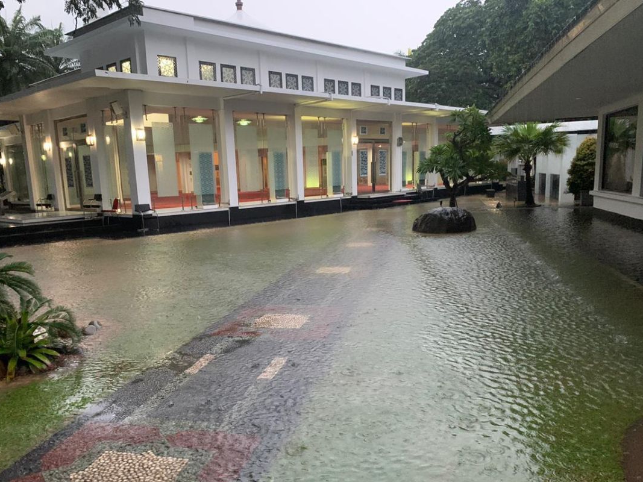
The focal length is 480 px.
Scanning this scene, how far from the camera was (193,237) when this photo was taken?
13655mm

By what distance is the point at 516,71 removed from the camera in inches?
1187

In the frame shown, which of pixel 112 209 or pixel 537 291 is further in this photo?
pixel 112 209

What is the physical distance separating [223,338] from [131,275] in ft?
13.6

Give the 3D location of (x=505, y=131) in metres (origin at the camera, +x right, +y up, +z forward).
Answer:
(7.07, 4.24, 18.62)

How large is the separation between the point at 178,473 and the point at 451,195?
44.7ft

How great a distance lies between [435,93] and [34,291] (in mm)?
34028

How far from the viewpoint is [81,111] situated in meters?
16.5

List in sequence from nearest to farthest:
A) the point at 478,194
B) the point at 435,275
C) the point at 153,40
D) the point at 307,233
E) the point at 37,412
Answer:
the point at 37,412, the point at 435,275, the point at 307,233, the point at 153,40, the point at 478,194

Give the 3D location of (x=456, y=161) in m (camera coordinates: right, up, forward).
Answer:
(4.11, 2.42, 14.72)

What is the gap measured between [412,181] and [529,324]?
819 inches

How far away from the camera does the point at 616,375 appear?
4.34 m

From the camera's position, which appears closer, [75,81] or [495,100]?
[75,81]

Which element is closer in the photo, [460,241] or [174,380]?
[174,380]

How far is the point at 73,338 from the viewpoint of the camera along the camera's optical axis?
5161 millimetres

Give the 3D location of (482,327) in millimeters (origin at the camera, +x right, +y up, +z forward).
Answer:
(1875, -1009, 5634)

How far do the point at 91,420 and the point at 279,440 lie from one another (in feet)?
5.18

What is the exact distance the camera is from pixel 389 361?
471 cm

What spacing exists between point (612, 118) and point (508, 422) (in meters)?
15.8

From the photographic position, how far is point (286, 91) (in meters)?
16.4

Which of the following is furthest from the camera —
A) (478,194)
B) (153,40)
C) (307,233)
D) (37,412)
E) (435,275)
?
(478,194)

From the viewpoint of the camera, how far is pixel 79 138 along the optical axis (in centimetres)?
1732

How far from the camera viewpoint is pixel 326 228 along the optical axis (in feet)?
49.1
